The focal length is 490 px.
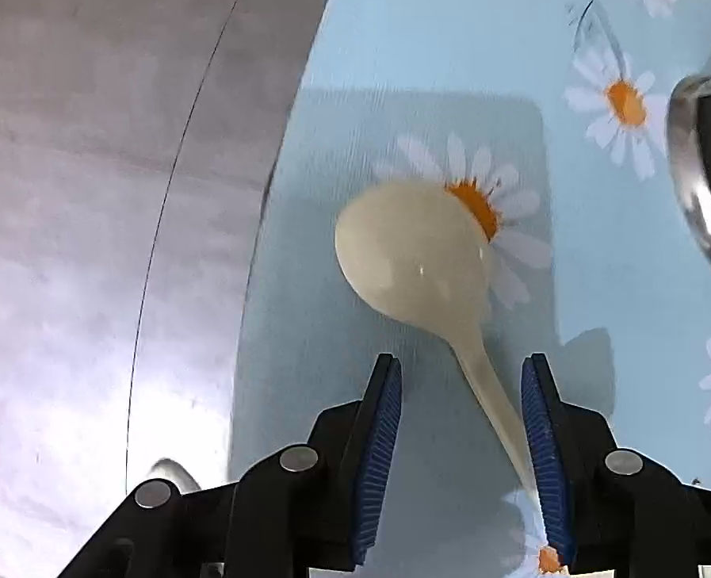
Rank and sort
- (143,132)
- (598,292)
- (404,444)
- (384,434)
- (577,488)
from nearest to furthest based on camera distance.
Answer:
(577,488), (384,434), (404,444), (598,292), (143,132)

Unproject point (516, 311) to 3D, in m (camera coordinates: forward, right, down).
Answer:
(0.144, 0.049, 0.007)

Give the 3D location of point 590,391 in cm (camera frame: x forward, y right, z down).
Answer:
(14.7, 7.6, 3.5)

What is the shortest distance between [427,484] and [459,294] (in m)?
0.056

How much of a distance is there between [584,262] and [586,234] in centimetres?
1.1

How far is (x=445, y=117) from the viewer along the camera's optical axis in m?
0.148

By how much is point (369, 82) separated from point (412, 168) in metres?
0.031

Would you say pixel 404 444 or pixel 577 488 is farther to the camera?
pixel 404 444

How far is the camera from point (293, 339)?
5.10 inches

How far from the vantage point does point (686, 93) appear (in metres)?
0.174

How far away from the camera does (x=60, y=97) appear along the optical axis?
0.946 meters

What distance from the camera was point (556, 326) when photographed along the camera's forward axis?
147 millimetres

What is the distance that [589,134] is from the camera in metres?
0.161

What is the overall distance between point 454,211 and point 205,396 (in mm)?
917

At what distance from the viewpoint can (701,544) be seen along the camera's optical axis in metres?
0.058

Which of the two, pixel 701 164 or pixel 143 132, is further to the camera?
pixel 143 132

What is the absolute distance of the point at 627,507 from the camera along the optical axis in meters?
0.066

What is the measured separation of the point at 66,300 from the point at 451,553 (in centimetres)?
101.9

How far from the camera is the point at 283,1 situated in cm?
109.0

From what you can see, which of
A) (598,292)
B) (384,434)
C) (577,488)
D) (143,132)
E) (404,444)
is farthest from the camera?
(143,132)

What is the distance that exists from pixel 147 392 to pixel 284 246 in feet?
3.049

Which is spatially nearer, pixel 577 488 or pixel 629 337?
pixel 577 488

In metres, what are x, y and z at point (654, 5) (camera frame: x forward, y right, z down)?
(0.187, 0.148, -0.147)
